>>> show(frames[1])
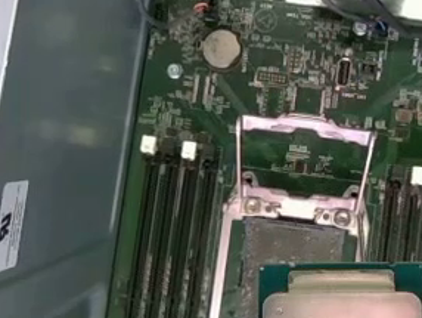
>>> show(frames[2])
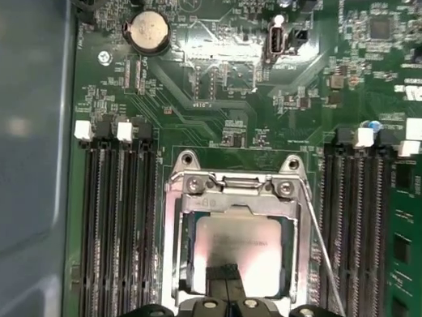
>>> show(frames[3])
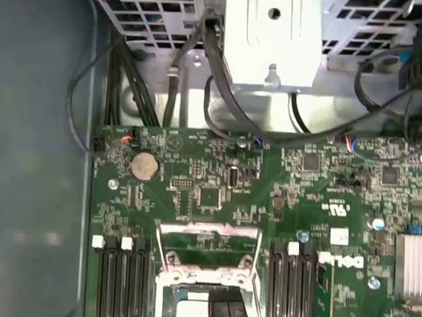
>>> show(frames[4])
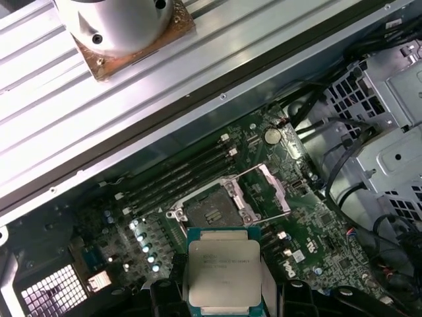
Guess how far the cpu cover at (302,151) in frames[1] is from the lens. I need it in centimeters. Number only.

30.4

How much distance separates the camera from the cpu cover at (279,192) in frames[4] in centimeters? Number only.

27.7

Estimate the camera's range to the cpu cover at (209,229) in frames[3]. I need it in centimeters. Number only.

23.1

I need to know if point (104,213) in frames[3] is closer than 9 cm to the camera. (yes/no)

no

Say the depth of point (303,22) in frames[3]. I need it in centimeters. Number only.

15.9

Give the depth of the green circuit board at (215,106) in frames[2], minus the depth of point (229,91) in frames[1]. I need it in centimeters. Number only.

-14.1

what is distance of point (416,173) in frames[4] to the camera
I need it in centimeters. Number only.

24.7

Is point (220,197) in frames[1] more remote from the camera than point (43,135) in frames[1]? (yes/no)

yes

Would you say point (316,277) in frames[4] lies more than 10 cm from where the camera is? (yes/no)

yes

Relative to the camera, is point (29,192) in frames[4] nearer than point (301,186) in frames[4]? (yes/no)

yes

